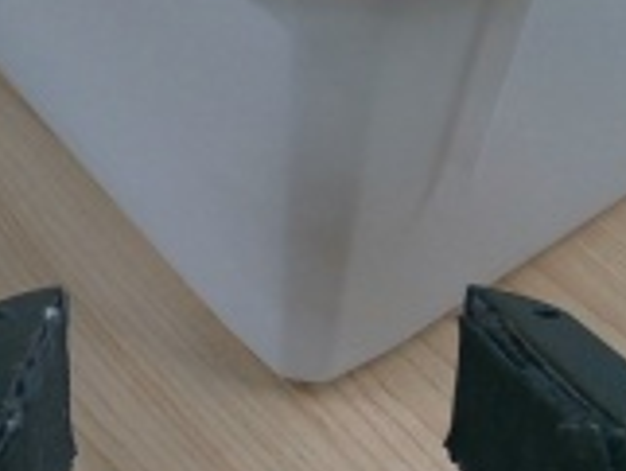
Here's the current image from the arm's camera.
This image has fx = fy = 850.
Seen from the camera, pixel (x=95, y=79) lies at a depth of 7.8 in.
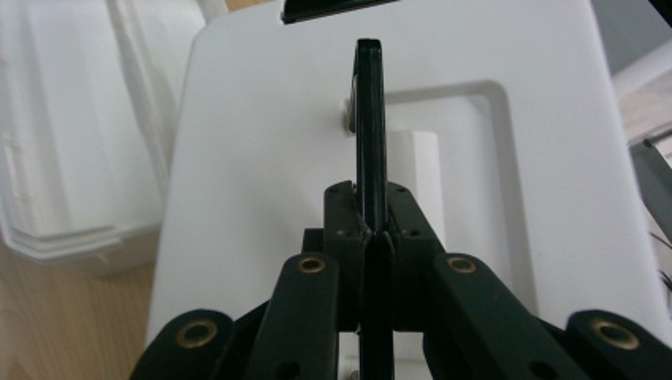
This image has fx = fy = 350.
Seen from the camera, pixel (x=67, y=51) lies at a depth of 10.5 in.
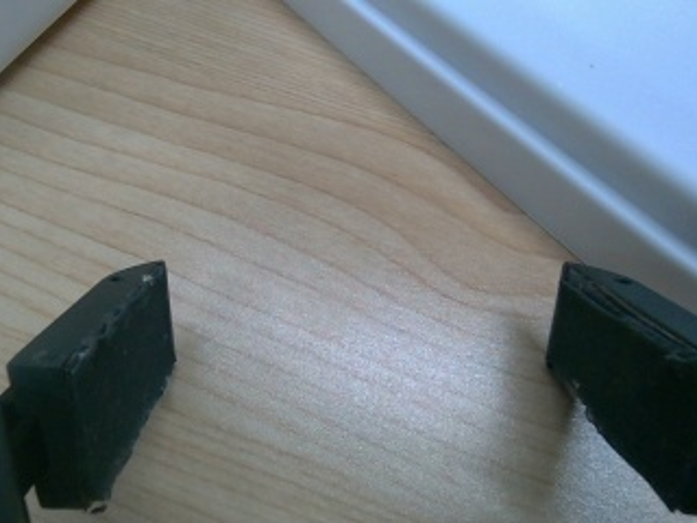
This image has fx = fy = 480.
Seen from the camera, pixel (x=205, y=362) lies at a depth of 4.1 in.
